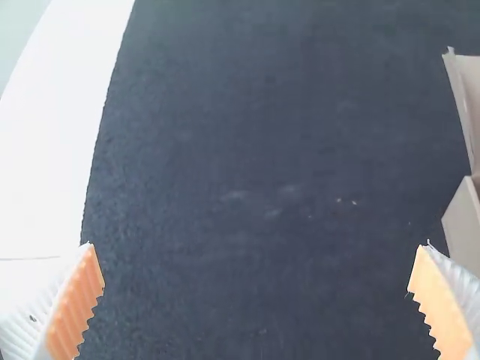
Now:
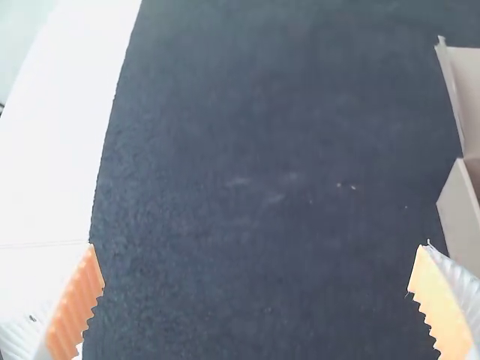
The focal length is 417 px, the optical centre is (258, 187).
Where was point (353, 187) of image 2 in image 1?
[354, 202]
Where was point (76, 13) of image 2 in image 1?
[68, 13]
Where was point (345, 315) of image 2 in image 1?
[344, 337]
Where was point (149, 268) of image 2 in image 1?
[140, 286]
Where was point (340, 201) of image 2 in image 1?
[340, 216]
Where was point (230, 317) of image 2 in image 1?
[224, 339]
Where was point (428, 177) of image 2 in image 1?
[432, 190]
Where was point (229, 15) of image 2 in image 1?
[224, 15]
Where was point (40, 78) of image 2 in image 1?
[31, 81]
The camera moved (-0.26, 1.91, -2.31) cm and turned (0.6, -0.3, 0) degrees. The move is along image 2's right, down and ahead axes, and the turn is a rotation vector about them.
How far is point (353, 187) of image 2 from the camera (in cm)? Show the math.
Match in image 1: (354, 202)
Lens distortion: small
Corrected for the turn = (354, 202) rotated by (-0.6, 0.3, 0) degrees = (356, 206)
Shift in y = 206 - 187 = 19 px
Pixels from centre = 206 - 187 = 19 px
Depth = (focal length · move down - pixels from centre · move ahead) / shift = (417 · 1.91 - 19 · (-2.31)) / 19 = (796.47 - (-43.89)) / 19 = 840.36 / 19 = 44.2 cm
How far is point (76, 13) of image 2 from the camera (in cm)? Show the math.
Match in image 1: (68, 13)
Lens distortion: too large to triangulate
Depth by eye ≈ 75.6 cm
